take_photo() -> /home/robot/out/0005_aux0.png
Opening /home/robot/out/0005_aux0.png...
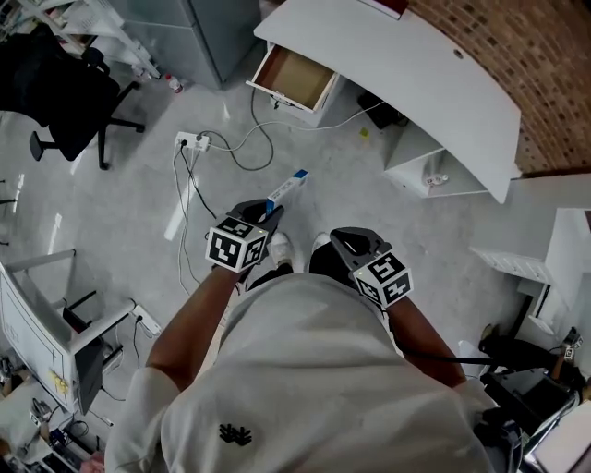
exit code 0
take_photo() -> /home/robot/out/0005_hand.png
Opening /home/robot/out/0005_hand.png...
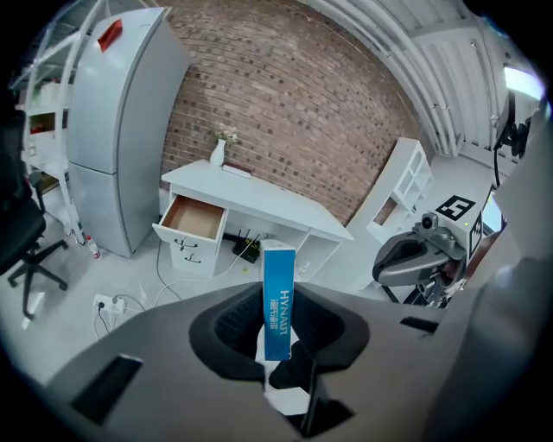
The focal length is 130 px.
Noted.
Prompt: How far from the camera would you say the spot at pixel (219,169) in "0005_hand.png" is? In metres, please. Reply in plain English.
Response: The spot at pixel (219,169) in "0005_hand.png" sits 0.95 m from the camera.

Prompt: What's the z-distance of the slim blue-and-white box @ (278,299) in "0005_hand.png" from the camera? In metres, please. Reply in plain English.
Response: The slim blue-and-white box @ (278,299) in "0005_hand.png" sits 0.09 m from the camera.

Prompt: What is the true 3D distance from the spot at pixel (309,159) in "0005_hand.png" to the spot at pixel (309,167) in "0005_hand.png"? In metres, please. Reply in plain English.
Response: The distance separating the spot at pixel (309,159) in "0005_hand.png" and the spot at pixel (309,167) in "0005_hand.png" is roughly 0.08 m.

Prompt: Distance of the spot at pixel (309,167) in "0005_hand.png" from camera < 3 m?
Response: yes

